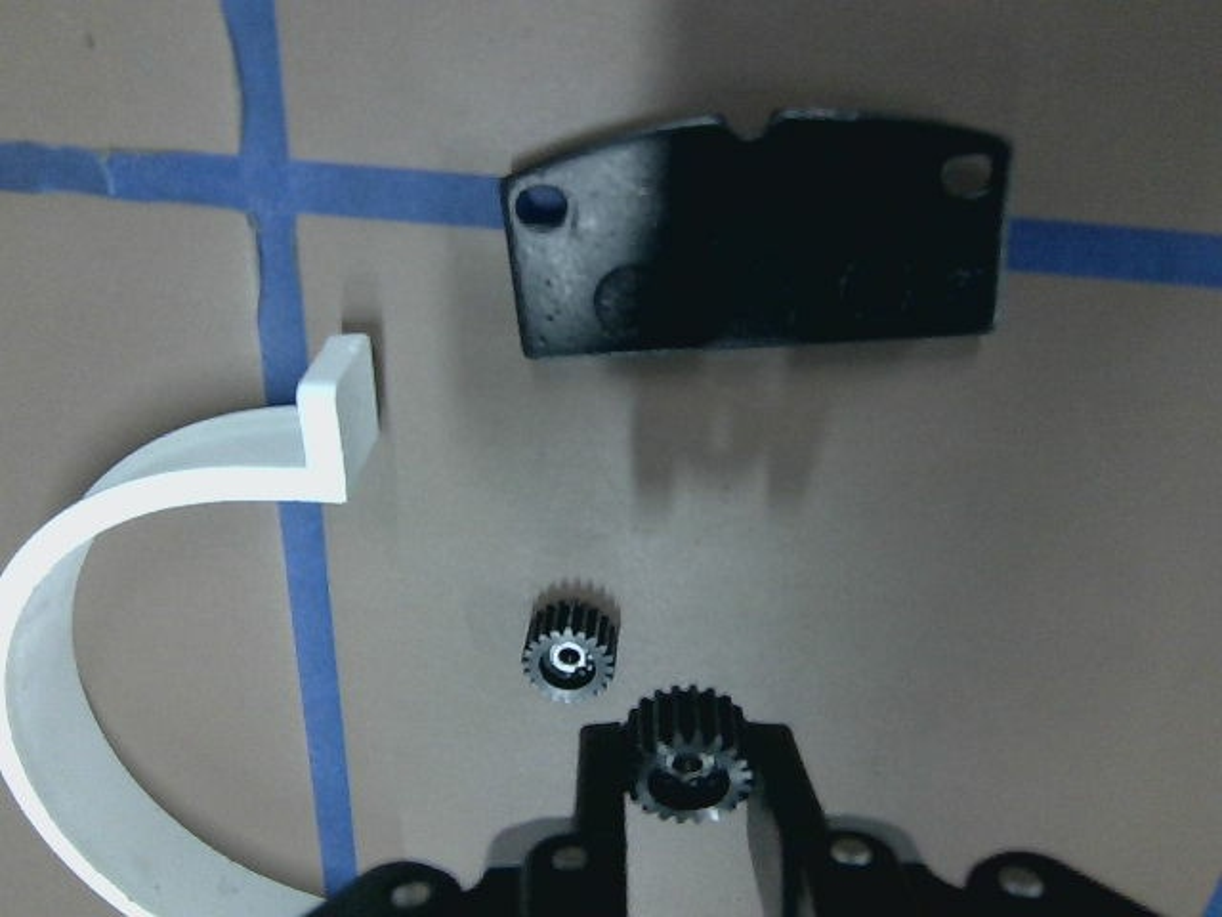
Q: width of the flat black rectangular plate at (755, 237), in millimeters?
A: ~36 millimeters
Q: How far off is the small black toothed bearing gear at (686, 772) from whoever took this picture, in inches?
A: ~6.0 inches
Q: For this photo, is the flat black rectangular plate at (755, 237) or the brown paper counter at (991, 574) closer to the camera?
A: The flat black rectangular plate
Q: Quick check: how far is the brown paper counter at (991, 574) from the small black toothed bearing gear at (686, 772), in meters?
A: ~0.088 meters
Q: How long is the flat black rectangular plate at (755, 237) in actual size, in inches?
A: ~3.4 inches
